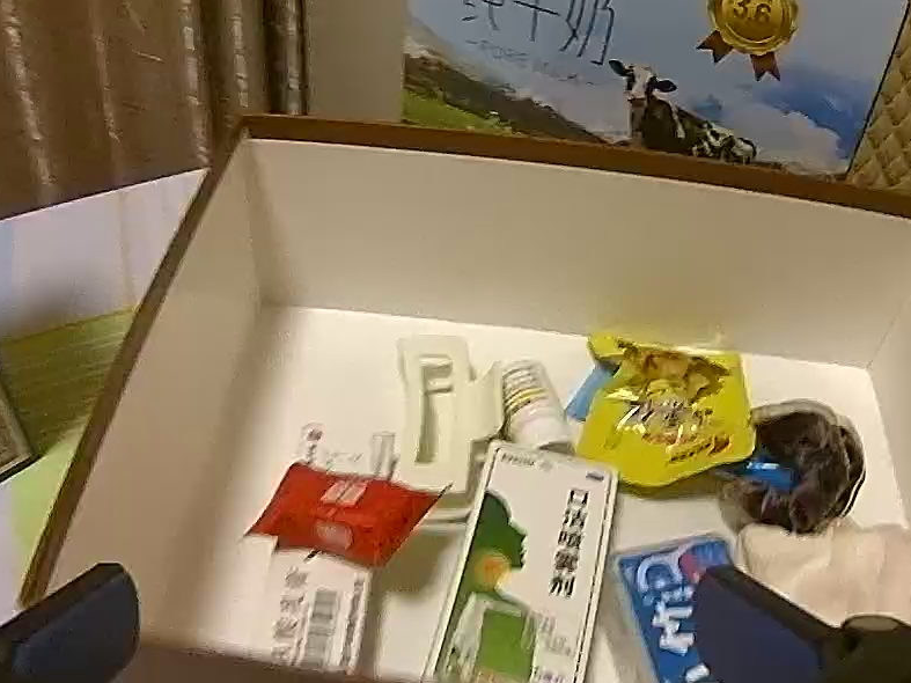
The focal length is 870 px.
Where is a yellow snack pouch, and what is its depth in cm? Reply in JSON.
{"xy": [671, 415], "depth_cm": 38.0}
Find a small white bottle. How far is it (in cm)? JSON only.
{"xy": [530, 404], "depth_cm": 37.8}
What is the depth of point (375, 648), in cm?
31.3
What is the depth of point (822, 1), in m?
0.35
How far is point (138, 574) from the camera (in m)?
0.29
